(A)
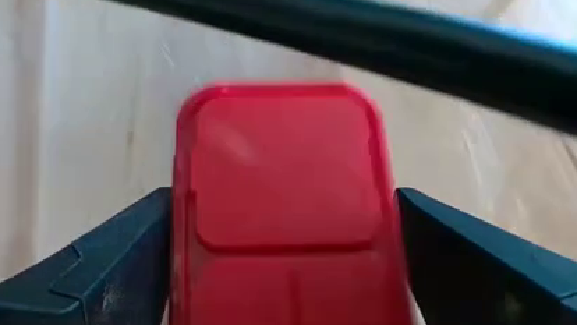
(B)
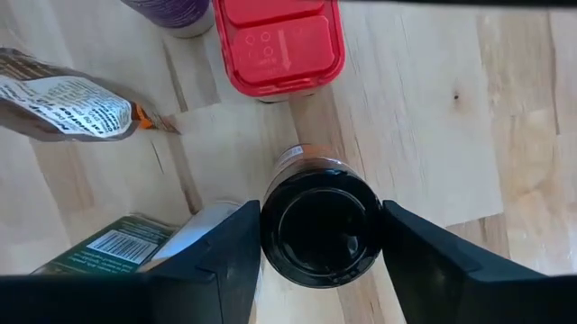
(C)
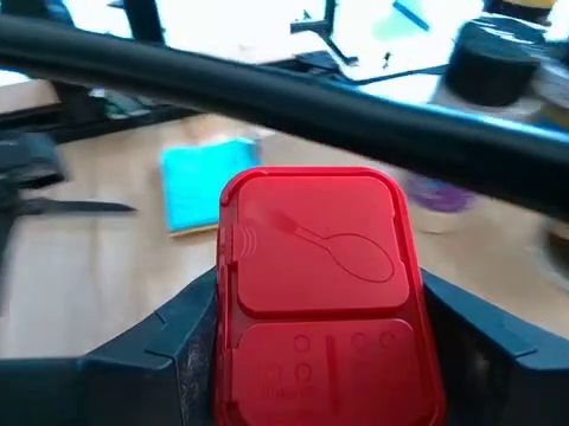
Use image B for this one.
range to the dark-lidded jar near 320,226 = 3.6 inches
